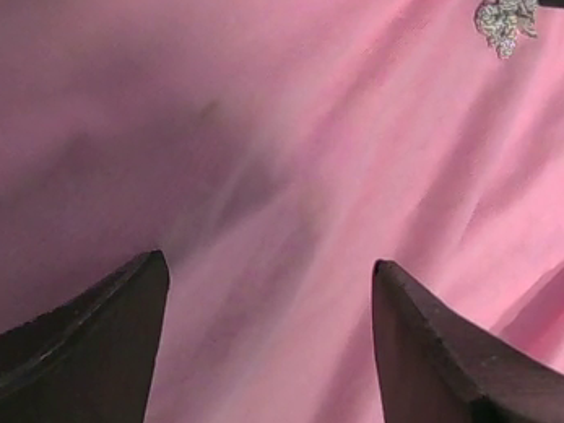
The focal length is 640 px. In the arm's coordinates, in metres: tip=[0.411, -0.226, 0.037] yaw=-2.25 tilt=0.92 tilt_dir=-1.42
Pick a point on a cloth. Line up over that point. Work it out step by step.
Cloth: pixel (199, 46)
Going straight down, the gripper lands at: (217, 249)
Error right in the picture ≈ -0.006 m
Error up in the picture ≈ 0.052 m
Picture right, in the arm's axes = (cos(yaw), sin(yaw)) = (cos(-2.25), sin(-2.25)) = (-0.628, -0.778)
Picture up, in the arm's axes = (-sin(yaw), cos(yaw)) = (0.778, -0.628)
Move = error right × picture right + error up × picture up = -0.006 × (-0.628, -0.778) + 0.052 × (0.778, -0.628) = (0.044, -0.028) m
New position = tip + move = (0.411, -0.226) + (0.044, -0.028) = (0.455, -0.254) m
Length of the move = √(0.044² + (-0.028)²) = 0.052 m
Lined up to begin with (within 0.02 m)? 0.052 ≥ 0.02, so no
